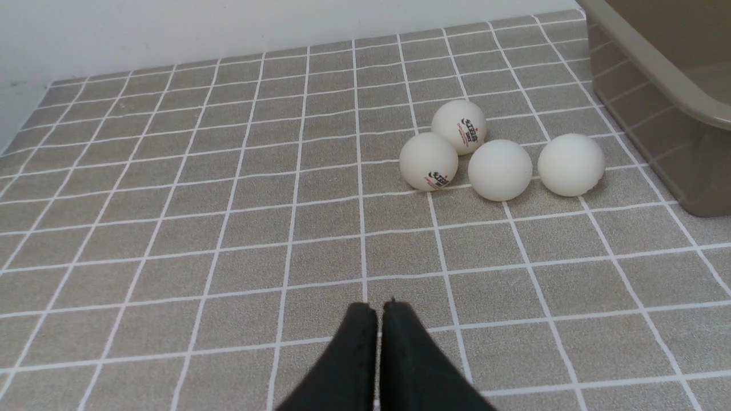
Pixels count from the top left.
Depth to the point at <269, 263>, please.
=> 12.5 in
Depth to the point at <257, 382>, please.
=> 10.1 in
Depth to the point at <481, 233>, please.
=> 12.5 in
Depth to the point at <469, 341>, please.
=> 10.3 in
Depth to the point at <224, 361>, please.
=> 10.6 in
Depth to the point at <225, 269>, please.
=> 12.6 in
